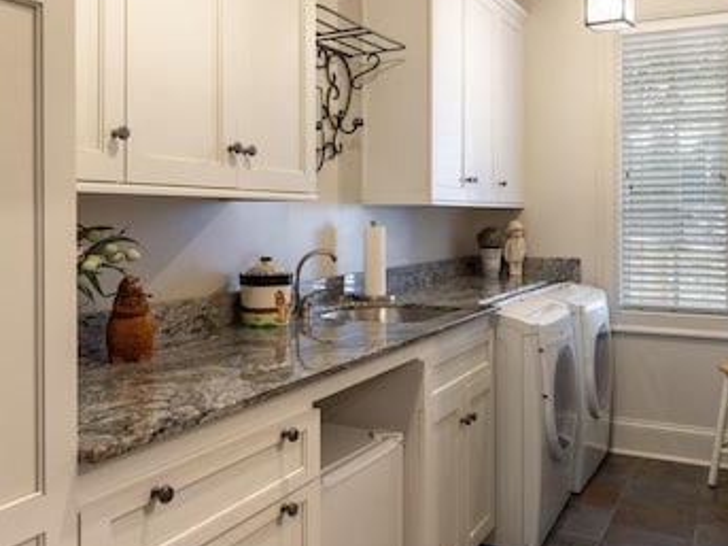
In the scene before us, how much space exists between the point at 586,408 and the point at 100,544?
8.85 feet

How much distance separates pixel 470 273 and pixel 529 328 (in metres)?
1.37

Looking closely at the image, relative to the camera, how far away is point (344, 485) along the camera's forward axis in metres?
1.92

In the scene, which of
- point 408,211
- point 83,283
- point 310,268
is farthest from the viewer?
point 408,211

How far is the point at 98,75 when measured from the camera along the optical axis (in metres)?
1.48

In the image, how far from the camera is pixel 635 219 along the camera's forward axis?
401 cm

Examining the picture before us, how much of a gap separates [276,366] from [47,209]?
0.85 m

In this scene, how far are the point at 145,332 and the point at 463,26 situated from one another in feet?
7.24

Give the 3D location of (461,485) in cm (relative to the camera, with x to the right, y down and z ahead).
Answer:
(35, 75, 262)

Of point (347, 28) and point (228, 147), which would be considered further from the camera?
point (347, 28)

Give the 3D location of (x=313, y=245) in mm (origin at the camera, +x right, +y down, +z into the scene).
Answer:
(-200, -114, 2846)

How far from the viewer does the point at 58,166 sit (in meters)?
1.02

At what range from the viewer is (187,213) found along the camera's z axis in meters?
2.20

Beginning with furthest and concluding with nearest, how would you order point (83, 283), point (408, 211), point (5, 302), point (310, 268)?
point (408, 211)
point (310, 268)
point (83, 283)
point (5, 302)

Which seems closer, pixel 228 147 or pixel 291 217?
pixel 228 147

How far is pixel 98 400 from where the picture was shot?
1.41 metres

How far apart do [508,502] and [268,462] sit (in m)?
1.60

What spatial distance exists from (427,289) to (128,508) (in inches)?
95.6

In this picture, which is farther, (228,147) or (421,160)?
(421,160)

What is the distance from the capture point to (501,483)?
292 centimetres

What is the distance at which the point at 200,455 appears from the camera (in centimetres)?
140

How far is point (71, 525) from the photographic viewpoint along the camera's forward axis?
1112 millimetres

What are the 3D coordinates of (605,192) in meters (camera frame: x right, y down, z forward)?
(1.37, -0.46, 4.02)
